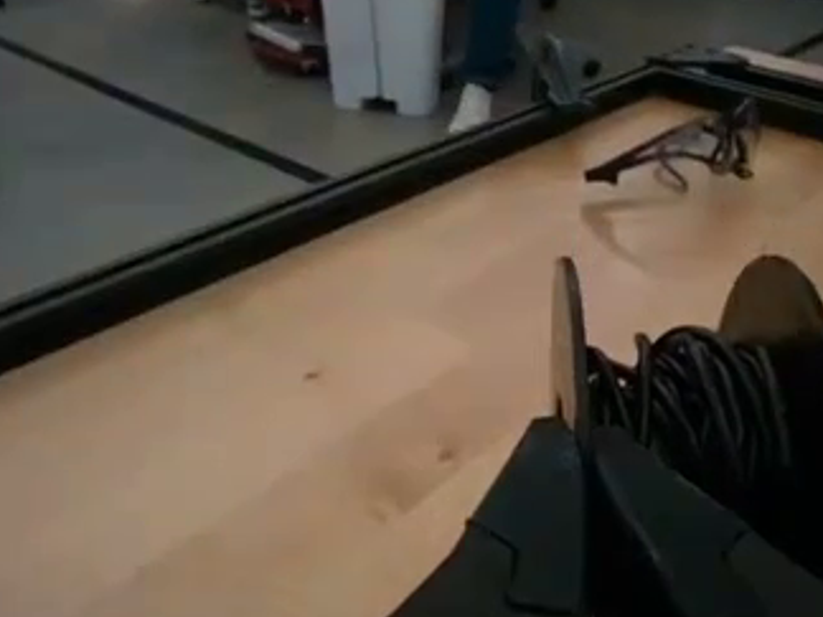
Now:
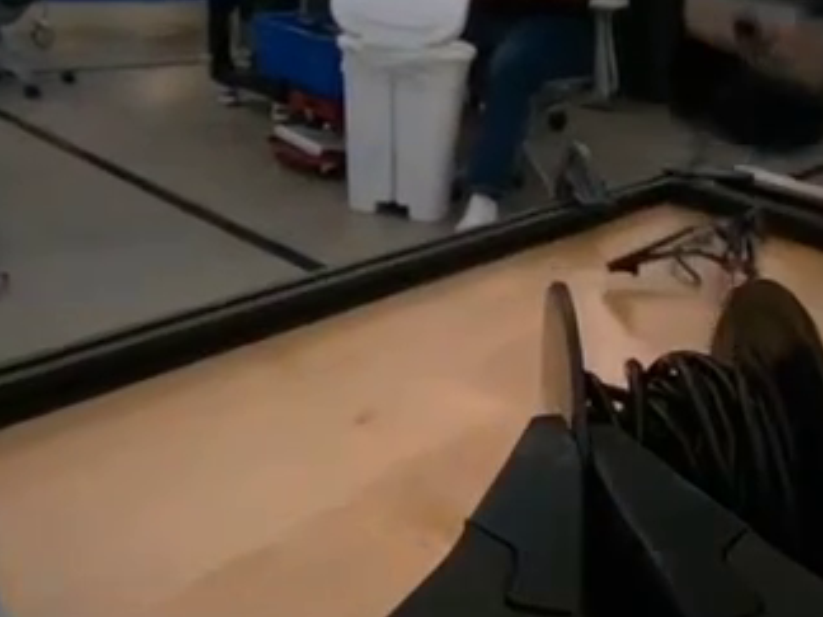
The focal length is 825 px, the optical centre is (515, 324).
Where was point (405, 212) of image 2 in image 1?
[393, 107]
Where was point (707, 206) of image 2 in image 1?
[696, 98]
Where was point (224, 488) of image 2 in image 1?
[162, 466]
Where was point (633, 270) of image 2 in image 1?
[613, 179]
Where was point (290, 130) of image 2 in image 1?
[266, 26]
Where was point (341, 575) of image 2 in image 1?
[289, 562]
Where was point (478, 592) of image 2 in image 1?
on the gripper
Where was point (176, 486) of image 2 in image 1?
[109, 467]
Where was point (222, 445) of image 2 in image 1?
[160, 415]
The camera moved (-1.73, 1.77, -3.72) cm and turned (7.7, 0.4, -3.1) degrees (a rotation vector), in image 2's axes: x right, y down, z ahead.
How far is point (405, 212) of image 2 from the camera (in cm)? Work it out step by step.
In image 1: (393, 107)
Lens distortion: small
With the camera's turn undone = (393, 107) rotated by (-7.7, -0.4, 3.1) degrees = (399, 216)
Disparity in x = 399 − 405 = -6 px, too small to triangulate
Depth ≈ 293.5 cm
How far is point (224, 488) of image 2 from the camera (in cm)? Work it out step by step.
In image 1: (162, 466)
Lens distortion: small
With the camera's turn undone = (162, 466) rotated by (-7.7, -0.4, 3.1) degrees = (133, 564)
Disparity in x = 133 − 224 = -91 px
Pixels from centre = 133 − 515 = -382 px
Depth = (focal length × move right − pixels from centre × move ahead) / disparity = (825 × (-1.73) − (-382) × (-3.72)) / (-91) = (-1427.25 − 1421.04) / (-91) = -2848.29 / (-91) = 31.3 cm
